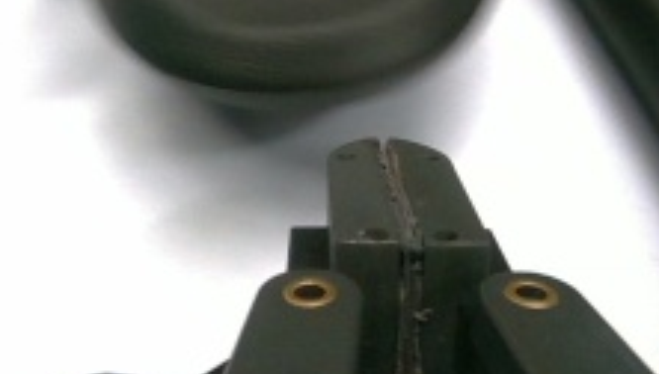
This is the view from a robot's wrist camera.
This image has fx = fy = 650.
<question>Give the 3D distance separating the spot at pixel (574, 197) and the spot at pixel (129, 230). Give it in mm. Use a full sentence.</question>
<answer>The spot at pixel (574, 197) and the spot at pixel (129, 230) sit about 98 mm from each other.</answer>
<question>Compared with the spot at pixel (274, 319), is the spot at pixel (129, 230) closer to the camera?</question>
<answer>No.</answer>
<question>Which is farther out, the spot at pixel (280, 105) or the spot at pixel (574, 197)? Use a full sentence.</question>
<answer>Between the spot at pixel (280, 105) and the spot at pixel (574, 197), the greater distance from the camera belongs to the spot at pixel (574, 197).</answer>
<question>What distance separates the spot at pixel (22, 105) from the camera (mm)? Use a full sentence.</question>
<answer>The spot at pixel (22, 105) has a depth from the camera of 154 mm.</answer>
<question>How far into the scene is the spot at pixel (138, 262), counting from the camera (mm)? Use a full sentence.</question>
<answer>In camera coordinates, the spot at pixel (138, 262) has a depth of 135 mm.</answer>
